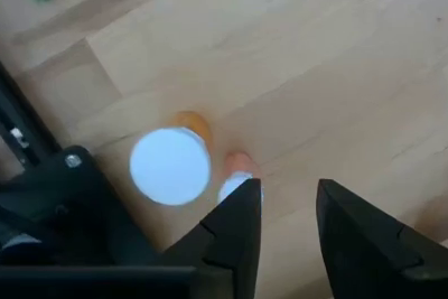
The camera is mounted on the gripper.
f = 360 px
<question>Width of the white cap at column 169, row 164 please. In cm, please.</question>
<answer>About 4.5 centimeters.</answer>
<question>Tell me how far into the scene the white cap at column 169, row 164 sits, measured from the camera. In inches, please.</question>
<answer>About 8.1 inches.</answer>
